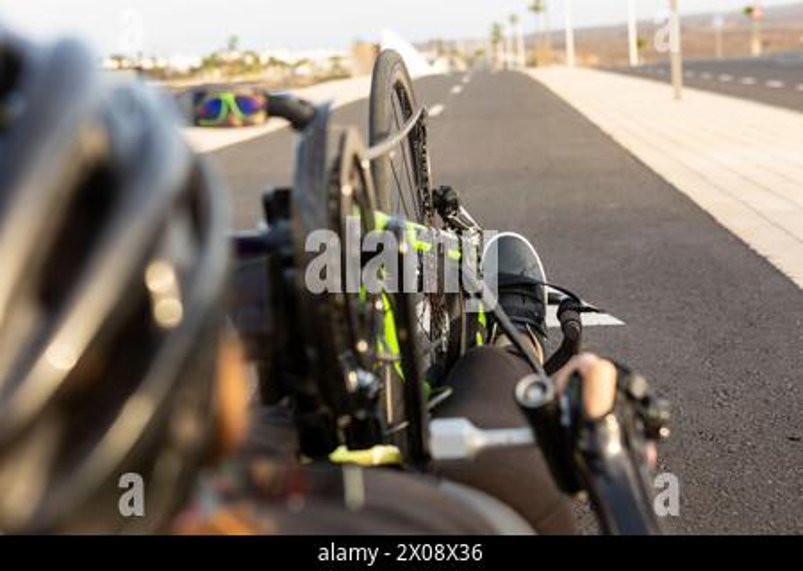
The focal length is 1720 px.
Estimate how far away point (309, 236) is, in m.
2.149
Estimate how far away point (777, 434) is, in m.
4.227
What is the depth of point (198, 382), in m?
1.753
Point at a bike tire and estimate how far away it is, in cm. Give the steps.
Location: (407, 204)
Edges: (389, 50), (404, 418)
Apparent span = sqrt((404 - 389)^2 + (418 - 50)^2) = 368 px
True span ≈ 66.7 cm
Distance = focal length * true span / apparent span = 1720 * 66.7 / 368 = 311.8 cm
